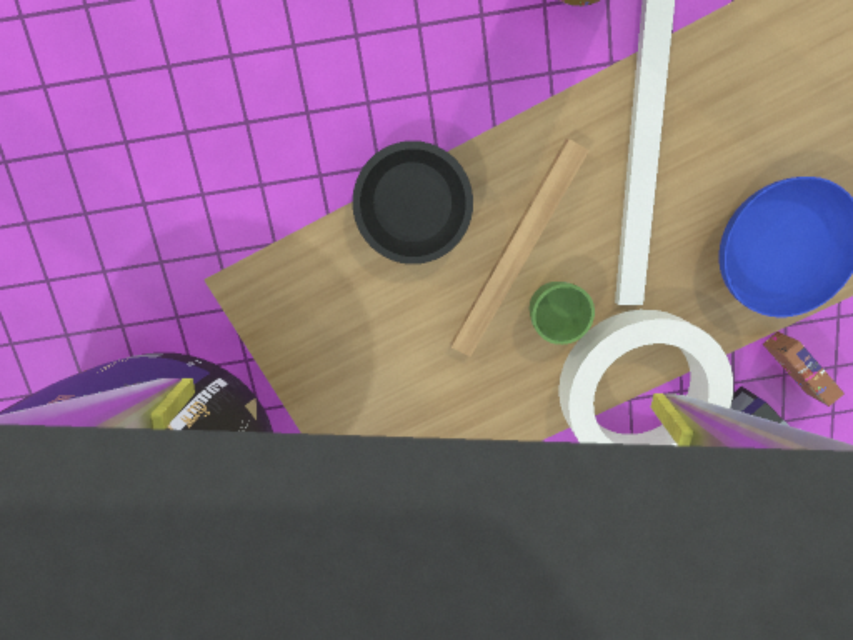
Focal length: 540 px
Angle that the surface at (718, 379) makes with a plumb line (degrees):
90°
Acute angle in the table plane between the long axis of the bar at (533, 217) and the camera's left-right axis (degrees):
62°
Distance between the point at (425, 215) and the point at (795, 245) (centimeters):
23.8 cm
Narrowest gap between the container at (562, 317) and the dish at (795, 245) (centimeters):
8.3 cm
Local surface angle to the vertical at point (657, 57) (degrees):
90°
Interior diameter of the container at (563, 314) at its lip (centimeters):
3.5 cm
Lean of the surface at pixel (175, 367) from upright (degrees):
9°
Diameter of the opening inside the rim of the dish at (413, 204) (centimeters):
6.2 cm
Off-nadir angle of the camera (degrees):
16°
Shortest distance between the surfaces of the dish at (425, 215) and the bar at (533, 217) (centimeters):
3.0 cm
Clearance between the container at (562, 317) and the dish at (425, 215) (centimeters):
6.0 cm
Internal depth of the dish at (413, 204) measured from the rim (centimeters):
1.3 cm
